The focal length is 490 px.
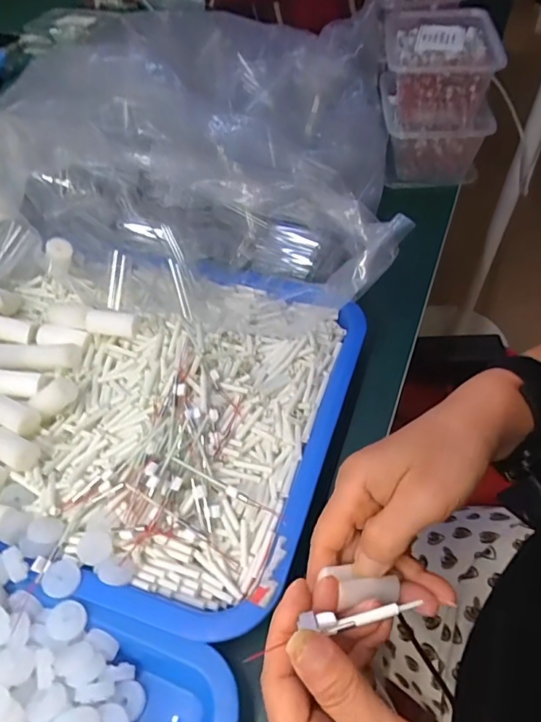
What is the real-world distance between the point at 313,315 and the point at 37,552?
0.275 metres

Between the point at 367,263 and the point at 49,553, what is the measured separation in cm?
29.5

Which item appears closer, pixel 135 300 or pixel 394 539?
pixel 394 539

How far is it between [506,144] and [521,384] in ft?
3.152

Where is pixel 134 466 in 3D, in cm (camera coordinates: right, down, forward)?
(-9.3, 7.3, 33.5)

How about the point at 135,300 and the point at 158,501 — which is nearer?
the point at 158,501

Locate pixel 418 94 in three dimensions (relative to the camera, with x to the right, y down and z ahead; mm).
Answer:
(161, -287, 542)

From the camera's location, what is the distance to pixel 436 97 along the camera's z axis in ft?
1.767

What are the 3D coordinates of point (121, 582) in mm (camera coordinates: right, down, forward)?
(-89, 133, 290)

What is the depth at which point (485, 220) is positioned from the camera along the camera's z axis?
1299 millimetres

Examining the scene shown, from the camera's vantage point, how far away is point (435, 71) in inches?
19.66

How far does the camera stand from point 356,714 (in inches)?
7.48

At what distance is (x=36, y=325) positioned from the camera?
1.410 ft

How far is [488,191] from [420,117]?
769 mm

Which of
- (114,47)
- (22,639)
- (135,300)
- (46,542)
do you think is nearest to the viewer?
(22,639)

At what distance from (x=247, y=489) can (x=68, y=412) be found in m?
0.151

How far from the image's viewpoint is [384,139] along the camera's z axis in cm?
56.8

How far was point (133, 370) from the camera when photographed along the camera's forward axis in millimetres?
389

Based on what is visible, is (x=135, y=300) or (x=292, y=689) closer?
(x=292, y=689)

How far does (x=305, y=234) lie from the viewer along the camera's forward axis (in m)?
0.428

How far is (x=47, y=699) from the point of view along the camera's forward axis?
25.8cm

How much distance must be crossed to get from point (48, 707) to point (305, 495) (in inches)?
7.28

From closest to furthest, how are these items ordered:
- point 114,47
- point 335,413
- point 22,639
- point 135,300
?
point 22,639
point 335,413
point 135,300
point 114,47
